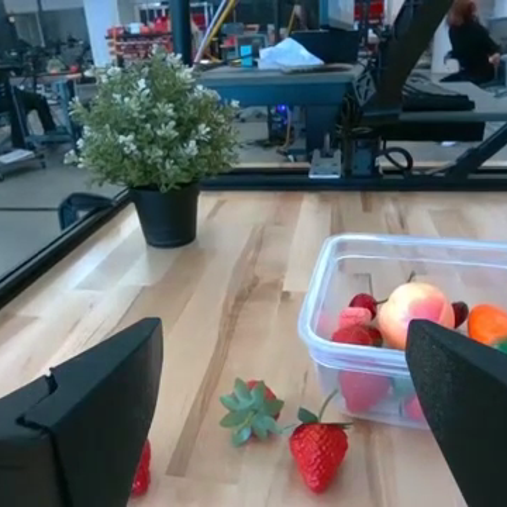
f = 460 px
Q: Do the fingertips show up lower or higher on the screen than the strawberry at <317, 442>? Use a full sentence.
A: The fingertips are higher in the photo.
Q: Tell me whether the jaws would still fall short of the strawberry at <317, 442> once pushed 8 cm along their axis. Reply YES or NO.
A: YES.
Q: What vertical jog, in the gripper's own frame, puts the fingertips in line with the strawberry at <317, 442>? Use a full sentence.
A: The up/down offset of the strawberry at <317, 442> from the tool axis, in the gripper's own frame, is 12.9 cm down.
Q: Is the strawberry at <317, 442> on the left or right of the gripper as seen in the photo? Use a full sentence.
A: For alignment with the strawberry at <317, 442>, the direction of travel is right.
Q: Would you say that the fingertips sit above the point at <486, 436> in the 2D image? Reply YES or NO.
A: YES.
